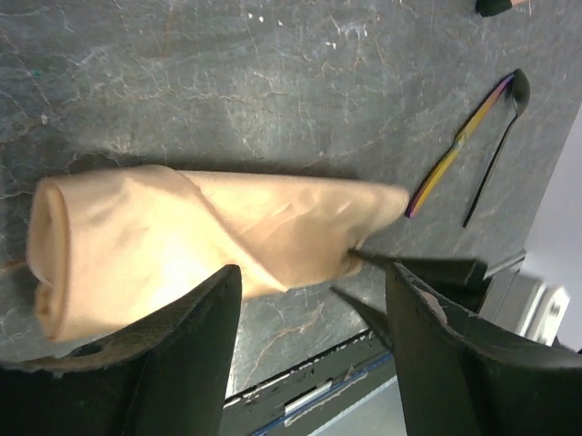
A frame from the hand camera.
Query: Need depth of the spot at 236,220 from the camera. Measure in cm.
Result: 24.2 cm.
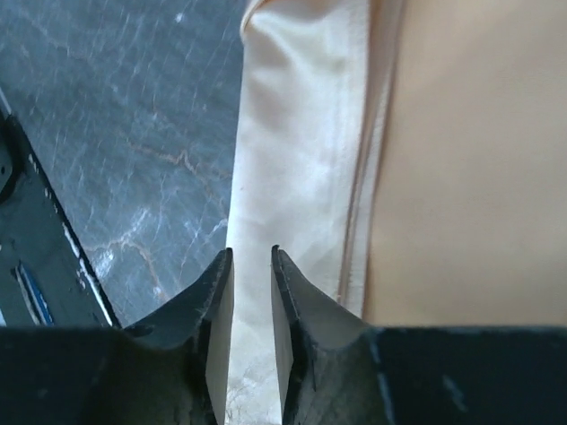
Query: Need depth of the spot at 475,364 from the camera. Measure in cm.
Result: 3.4 cm.
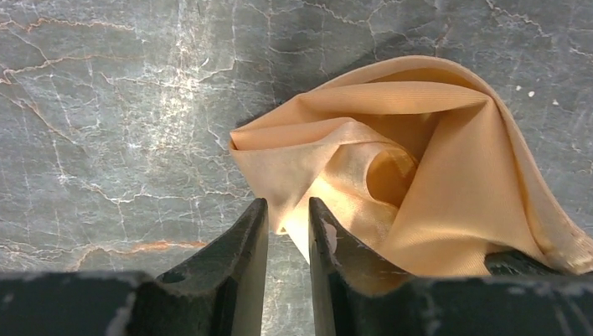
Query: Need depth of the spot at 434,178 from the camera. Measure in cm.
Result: 13.8 cm.
